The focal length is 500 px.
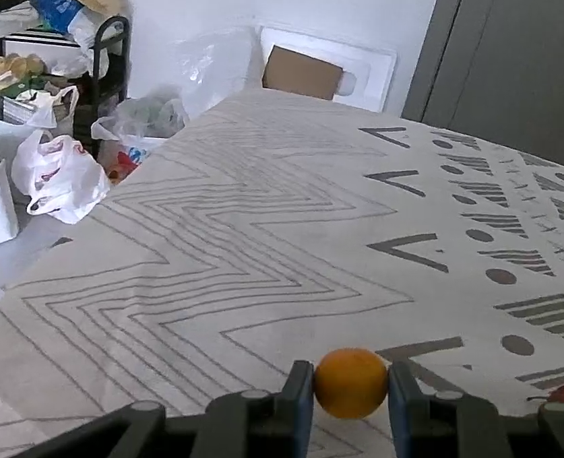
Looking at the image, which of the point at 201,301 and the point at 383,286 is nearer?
the point at 201,301

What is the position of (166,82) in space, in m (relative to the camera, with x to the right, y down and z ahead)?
(-0.412, -0.508, 1.670)

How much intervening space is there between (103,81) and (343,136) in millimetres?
1477

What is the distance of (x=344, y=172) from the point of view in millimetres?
346

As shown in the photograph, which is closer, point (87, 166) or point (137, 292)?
point (137, 292)

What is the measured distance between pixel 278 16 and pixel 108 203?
1.48 meters

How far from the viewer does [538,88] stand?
150.3 centimetres

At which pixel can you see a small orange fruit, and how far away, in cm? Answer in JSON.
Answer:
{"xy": [351, 382], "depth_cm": 13.0}

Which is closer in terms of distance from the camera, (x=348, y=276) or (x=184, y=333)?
(x=184, y=333)

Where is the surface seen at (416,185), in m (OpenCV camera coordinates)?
(0.095, -0.032, 0.348)

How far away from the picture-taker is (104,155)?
1.55 m

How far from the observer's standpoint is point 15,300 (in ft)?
0.65

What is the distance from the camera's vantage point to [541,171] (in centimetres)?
42.4

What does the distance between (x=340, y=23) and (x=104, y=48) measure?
2.609 ft

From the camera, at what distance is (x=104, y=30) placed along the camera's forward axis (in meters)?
1.50

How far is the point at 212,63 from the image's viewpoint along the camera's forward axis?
4.923ft

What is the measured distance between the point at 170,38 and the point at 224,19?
21.4 cm

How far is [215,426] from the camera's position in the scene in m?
0.09
